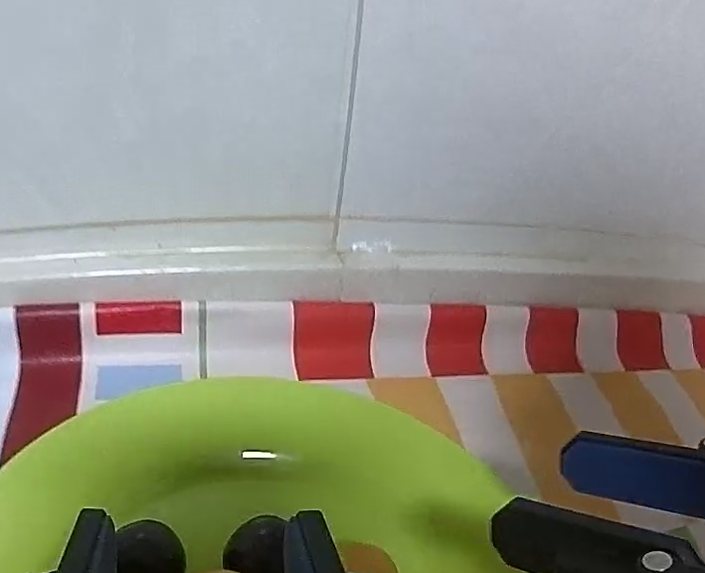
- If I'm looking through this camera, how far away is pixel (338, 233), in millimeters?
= 307
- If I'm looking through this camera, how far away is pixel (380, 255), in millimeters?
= 314
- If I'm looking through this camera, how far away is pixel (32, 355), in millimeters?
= 262
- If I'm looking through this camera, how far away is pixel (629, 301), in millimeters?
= 366
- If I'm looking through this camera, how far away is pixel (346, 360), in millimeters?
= 303
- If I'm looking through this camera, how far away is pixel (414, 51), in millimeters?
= 264
